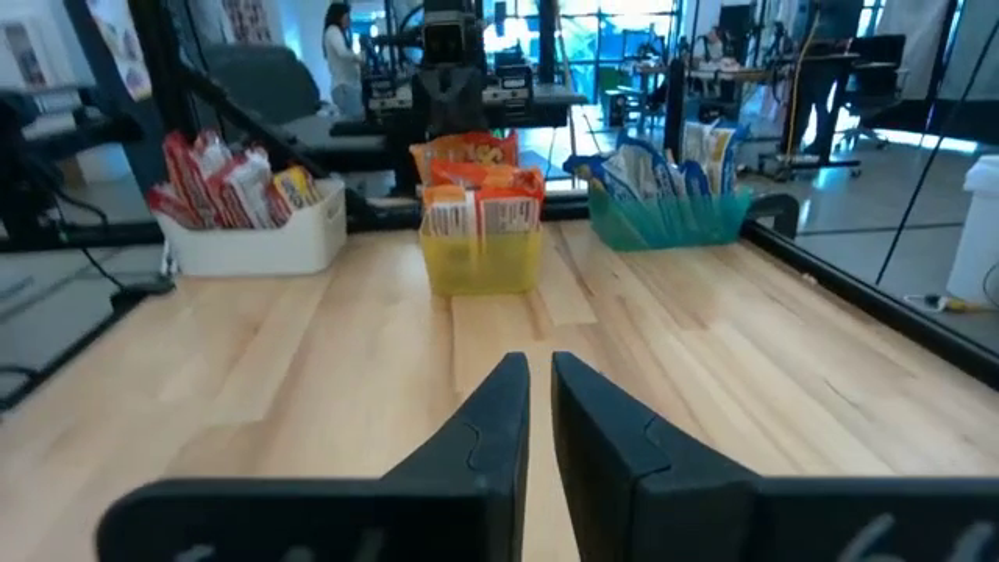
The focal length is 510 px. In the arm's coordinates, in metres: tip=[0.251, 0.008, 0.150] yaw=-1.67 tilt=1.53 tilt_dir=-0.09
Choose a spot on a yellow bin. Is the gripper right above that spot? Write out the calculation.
Yellow bin: pixel (476, 266)
Spot straight below the gripper: below the image
Offset right in the image ≈ -0.035 m
Offset up in the image ≈ 0.385 m
Image right, in the arm's axes = (cos(yaw), sin(yaw)) = (cos(-1.67), sin(-1.67)) = (-0.099, -0.995)
Image up, in the arm's axes = (-sin(yaw), cos(yaw)) = (0.995, -0.099)
Move = offset right × image right + offset up × image up = -0.035 × (-0.099, -0.995) + 0.385 × (0.995, -0.099) = (0.387, -0.003) m
Target = tip + move = (0.251, 0.008) + (0.387, -0.003) = (0.638, 0.005) m
Length of the move = √(0.387² + (-0.003)²) = 0.387 m
Lined up (within 0.02 m)? 0.387 ≥ 0.02, so no
